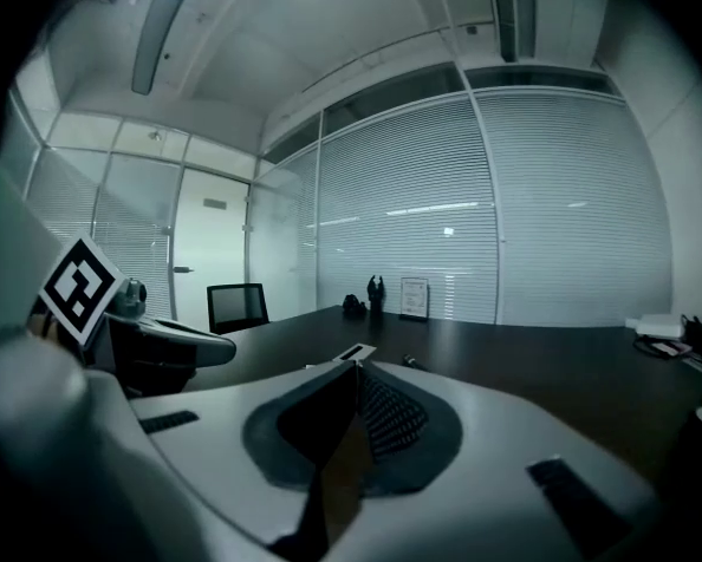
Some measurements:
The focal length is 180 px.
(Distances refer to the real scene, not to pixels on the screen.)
1. how far the spot at (x=251, y=257) from the spot at (x=353, y=327)
No need to be exact. Don't use digits.
one hundred ninety-eight centimetres
2. How far is the spot at (x=323, y=164) from the spot at (x=480, y=187)? No need to be exact. Don't use digits.
one hundred twenty-eight centimetres
3. Estimate how far from the lens the spot at (x=234, y=374) is. No need to be exact. Don't use digits.
forty-three centimetres
4. What depth would a depth sensor at the camera report for the spot at (x=353, y=327)? No need to be exact. Don't use digits.
eighty-seven centimetres
5. For this image, determine the depth of the spot at (x=251, y=257). No need to be exact. Don't use digits.
two hundred twenty-one centimetres
6. How far apart, point to point, are the spot at (x=234, y=374) and the spot at (x=249, y=158)? No need to be exact. Don't use digits.
two hundred eighty-seven centimetres
7. Find out if the spot at (x=249, y=158) is farther than 500 centimetres from the camera
Write 1 for yes and 0 for no.
0
8. Tell me how far into the scene the spot at (x=480, y=187) sits, measured from the camera. No need to be exact. Don't use digits.
seventy-nine centimetres
